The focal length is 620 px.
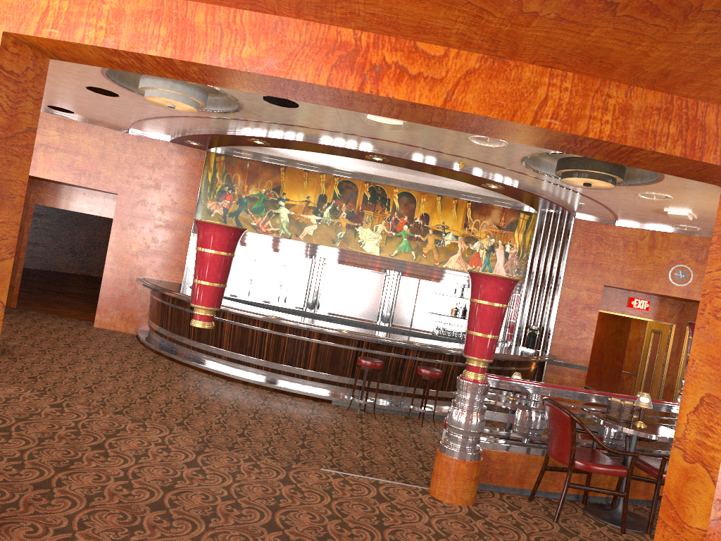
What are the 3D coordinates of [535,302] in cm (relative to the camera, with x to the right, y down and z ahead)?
(322, 43, 1150)

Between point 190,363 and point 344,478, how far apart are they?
212 inches

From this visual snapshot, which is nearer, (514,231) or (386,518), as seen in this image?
(386,518)

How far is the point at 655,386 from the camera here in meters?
12.1

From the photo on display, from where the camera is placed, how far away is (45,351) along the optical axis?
28.2 feet

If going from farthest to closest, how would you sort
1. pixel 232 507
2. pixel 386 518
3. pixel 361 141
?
1. pixel 361 141
2. pixel 386 518
3. pixel 232 507

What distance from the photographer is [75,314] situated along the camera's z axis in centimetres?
1272

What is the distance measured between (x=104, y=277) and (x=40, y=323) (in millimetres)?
1318

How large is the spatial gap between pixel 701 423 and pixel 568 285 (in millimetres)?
9464

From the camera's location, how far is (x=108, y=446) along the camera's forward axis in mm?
4211

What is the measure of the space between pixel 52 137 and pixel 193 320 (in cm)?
799

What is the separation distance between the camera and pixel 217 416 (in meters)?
6.93

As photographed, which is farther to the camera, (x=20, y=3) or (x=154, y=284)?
(x=154, y=284)

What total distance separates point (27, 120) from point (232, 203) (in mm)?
9388

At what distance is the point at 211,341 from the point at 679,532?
774 cm

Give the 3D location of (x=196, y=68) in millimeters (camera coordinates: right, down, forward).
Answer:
(-566, -724, 2150)

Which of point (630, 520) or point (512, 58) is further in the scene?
point (630, 520)

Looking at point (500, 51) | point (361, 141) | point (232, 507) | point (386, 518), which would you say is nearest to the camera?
point (500, 51)

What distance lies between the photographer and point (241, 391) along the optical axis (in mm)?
8390

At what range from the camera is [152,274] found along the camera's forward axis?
1138 centimetres

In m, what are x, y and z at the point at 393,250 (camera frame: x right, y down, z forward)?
(0.61, -0.54, 11.66)

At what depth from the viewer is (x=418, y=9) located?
1.82 m

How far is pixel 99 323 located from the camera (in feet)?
37.2
